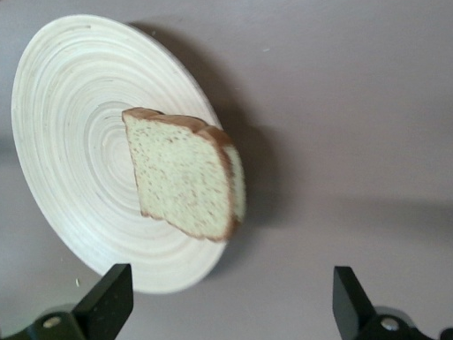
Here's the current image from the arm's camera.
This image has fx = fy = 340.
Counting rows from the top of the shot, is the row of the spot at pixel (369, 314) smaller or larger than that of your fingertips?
larger
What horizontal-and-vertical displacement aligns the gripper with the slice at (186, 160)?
left by 0.05 m, up by 0.04 m
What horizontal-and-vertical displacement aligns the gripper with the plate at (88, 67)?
left by 0.16 m, up by 0.12 m
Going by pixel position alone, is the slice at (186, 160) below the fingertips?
no
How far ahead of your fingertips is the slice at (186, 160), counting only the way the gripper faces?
approx. 0.13 m
